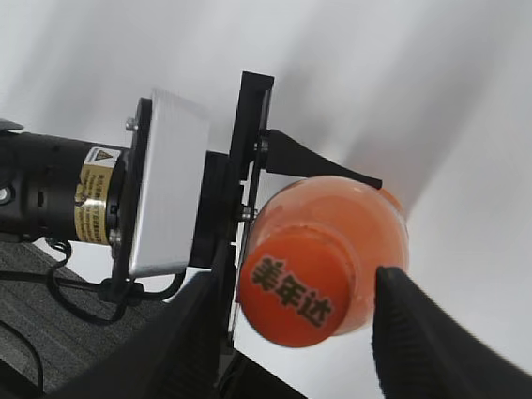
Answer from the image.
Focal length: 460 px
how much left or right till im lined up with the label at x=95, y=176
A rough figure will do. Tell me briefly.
Maybe 10 centimeters to the left.
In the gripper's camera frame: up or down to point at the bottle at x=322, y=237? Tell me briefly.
Needs to go up.
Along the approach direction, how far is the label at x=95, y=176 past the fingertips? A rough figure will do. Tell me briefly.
Roughly 13 centimeters ahead of the tips.
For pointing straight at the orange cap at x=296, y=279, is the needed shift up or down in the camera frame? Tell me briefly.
Nudge it up.
